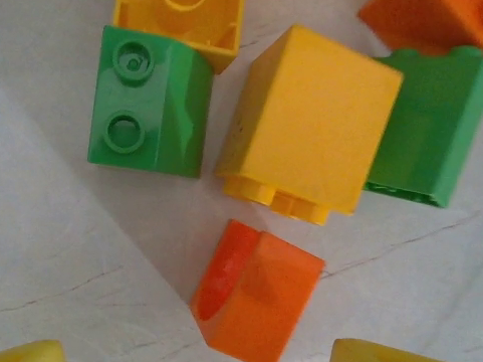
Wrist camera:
From the camera's viewpoint, on which side of the green lego at (154, 79) is the yellow brick at (314, 107) located: right or left? right
Suppose a camera move to centre the green lego at (154, 79) is too large. Which side of centre will the green lego at (154, 79) end up on, left or right? right
If you stood in front of the camera looking at it, would the yellow brick at (314, 107) be on your left? yes
